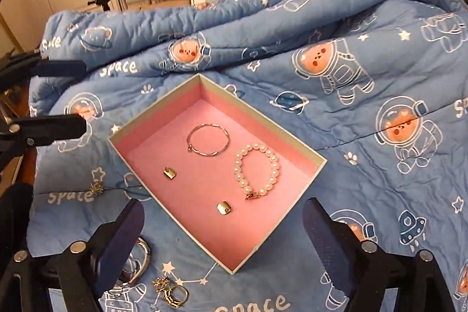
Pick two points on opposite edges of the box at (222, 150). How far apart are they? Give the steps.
Actual span ≈ 15.8 cm
Edge pixels: (167, 212), (258, 112)
Span in pixels = √((258 - 167)² + (212 - 112)²) = 135 px
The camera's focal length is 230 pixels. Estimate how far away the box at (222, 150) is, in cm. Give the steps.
Distance from the camera = focal length · actual span / span in pixels = 230 · 15.8 / 135 = 26.9 cm
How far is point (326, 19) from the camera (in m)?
0.263
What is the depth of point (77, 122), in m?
0.124
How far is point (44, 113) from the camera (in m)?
0.353
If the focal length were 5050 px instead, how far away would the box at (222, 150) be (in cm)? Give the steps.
Distance from the camera = focal length · actual span / span in pixels = 5050 · 15.8 / 135 = 591.0 cm
